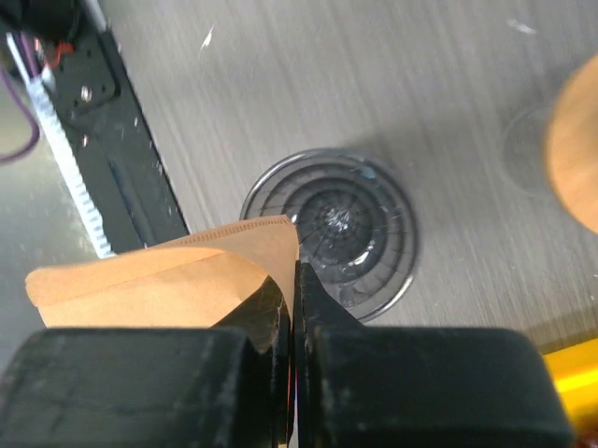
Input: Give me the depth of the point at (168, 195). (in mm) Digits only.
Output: 414
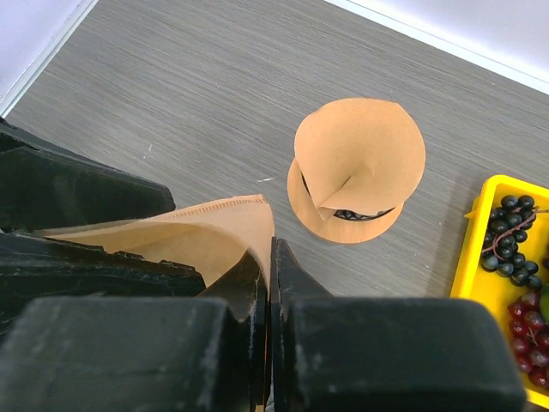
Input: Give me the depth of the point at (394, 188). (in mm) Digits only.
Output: 275
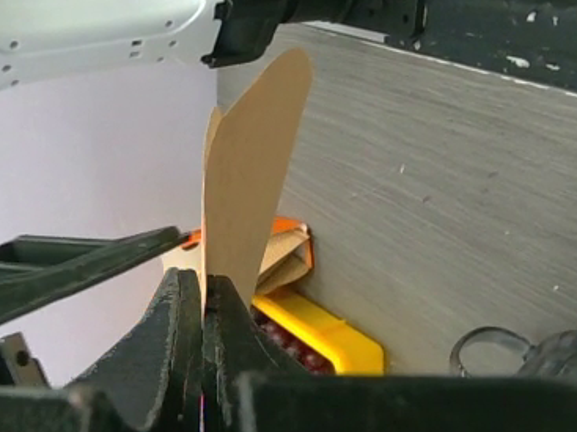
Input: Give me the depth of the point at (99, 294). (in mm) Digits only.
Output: 881
